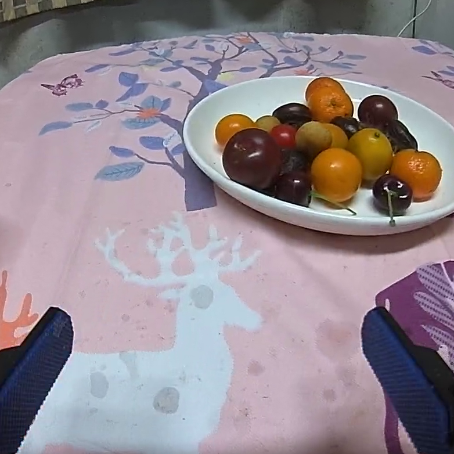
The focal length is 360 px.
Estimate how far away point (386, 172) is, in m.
0.25
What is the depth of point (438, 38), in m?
1.03
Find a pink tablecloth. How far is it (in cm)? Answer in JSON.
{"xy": [164, 249], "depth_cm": 23.1}
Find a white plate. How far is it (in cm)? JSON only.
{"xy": [448, 139], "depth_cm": 28.3}
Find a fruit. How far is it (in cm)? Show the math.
Position in the image: (329, 156)
Opposite edges: (323, 200), (348, 151)
Size in pixels = sqrt((348 - 323)^2 + (200 - 151)^2) = 55 px
Real size ≈ 3.8 cm
Depth = focal length * real size / size in pixels = 360 * 3.8 / 55 = 24.9 cm
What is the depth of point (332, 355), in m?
0.17
